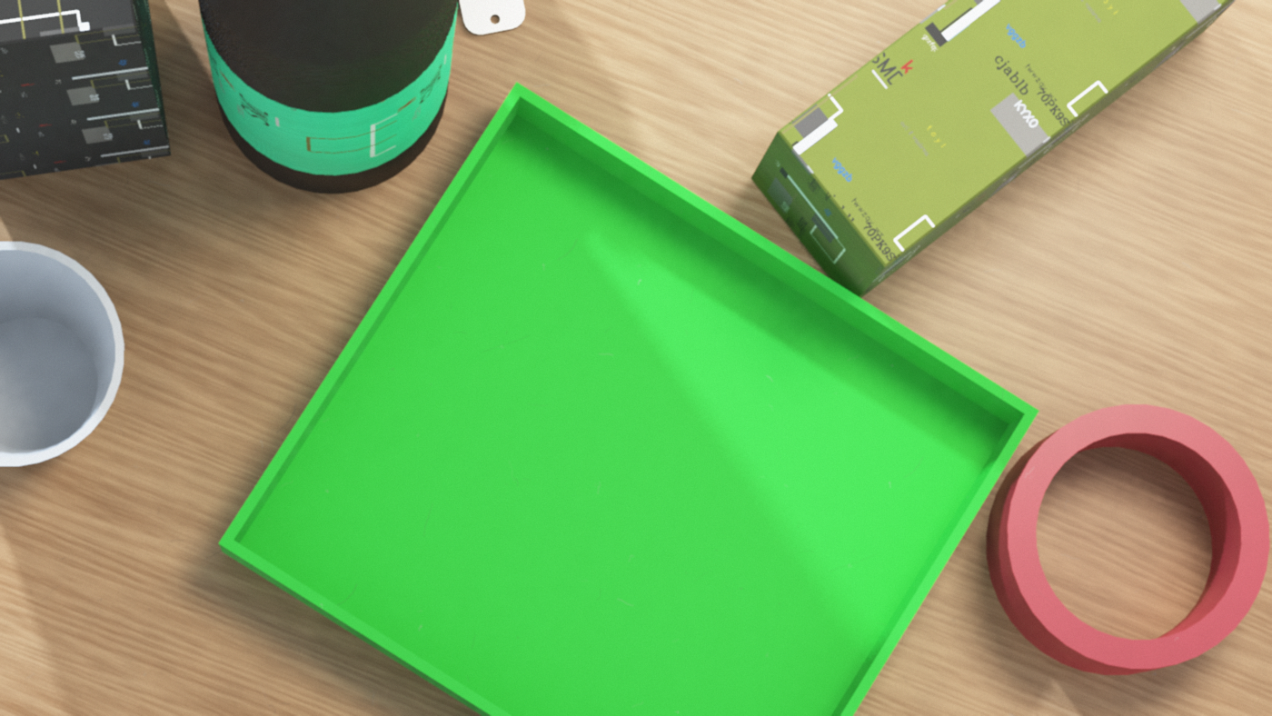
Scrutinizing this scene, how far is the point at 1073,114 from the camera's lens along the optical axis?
1345 mm

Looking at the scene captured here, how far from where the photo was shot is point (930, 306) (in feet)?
4.683

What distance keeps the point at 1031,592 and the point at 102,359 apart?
34.9 centimetres

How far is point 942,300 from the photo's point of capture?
1.428 m

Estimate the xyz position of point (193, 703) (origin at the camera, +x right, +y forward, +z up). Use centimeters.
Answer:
(-16.3, 138.7, -12.8)

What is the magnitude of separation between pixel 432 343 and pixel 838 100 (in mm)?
185

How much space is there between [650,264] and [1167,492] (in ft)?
0.702

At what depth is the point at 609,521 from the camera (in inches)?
55.30

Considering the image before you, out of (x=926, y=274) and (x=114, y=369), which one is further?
(x=926, y=274)

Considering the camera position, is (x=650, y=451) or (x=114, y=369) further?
(x=650, y=451)

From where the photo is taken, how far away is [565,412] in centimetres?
140.9

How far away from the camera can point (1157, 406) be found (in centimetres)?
138.0

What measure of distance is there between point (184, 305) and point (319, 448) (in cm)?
7.4

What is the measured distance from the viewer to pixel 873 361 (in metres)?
1.420

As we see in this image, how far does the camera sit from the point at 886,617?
140.7 centimetres

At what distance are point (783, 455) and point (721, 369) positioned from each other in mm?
40

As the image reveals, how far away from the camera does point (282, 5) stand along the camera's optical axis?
116.7 centimetres

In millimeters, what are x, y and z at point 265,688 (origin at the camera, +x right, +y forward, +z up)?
(-137, 1390, -122)

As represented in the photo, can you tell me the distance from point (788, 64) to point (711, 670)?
23.3 cm

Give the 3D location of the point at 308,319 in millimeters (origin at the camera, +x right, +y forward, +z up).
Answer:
(-123, 1410, 14)
